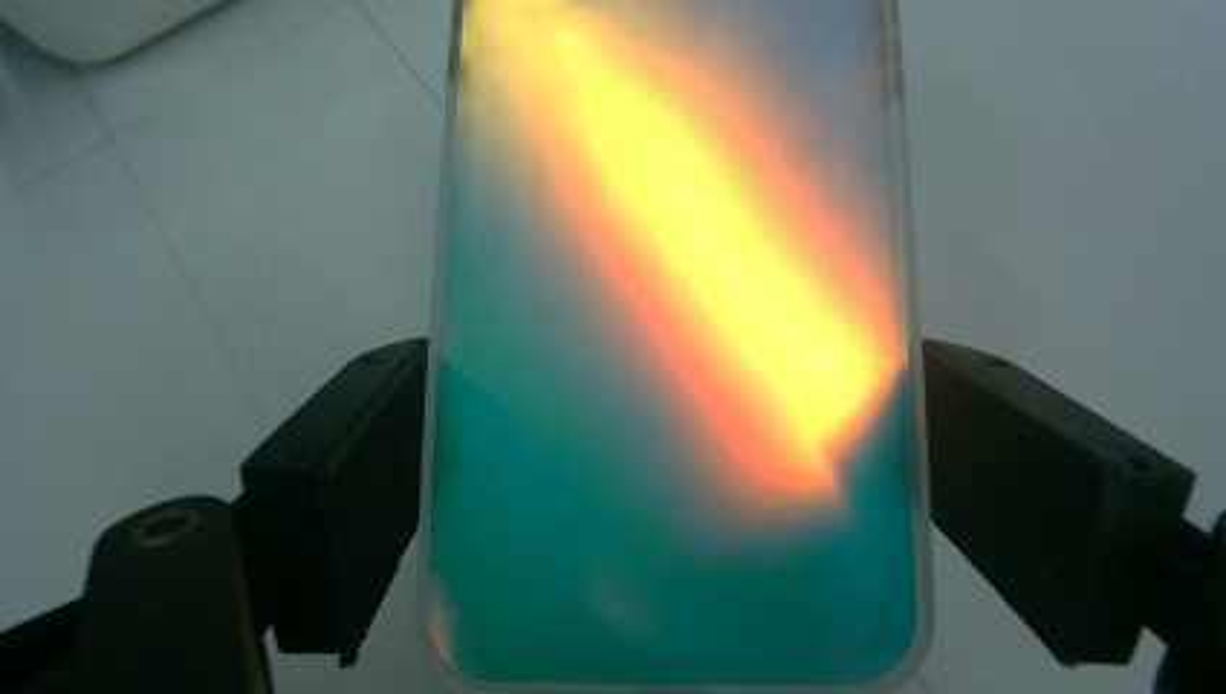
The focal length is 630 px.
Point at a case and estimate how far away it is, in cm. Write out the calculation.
Position in the image: (672, 360)
Edge pixels: (432, 347), (918, 347)
Size in the image = 918 − 432 = 486 px
True size ≈ 6.5 cm
Depth = focal length × true size ÷ size in the image = 630 × 6.5 ÷ 486 = 8.4 cm
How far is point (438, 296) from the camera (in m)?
0.084
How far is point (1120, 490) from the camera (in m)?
0.060
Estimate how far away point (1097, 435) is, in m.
0.066
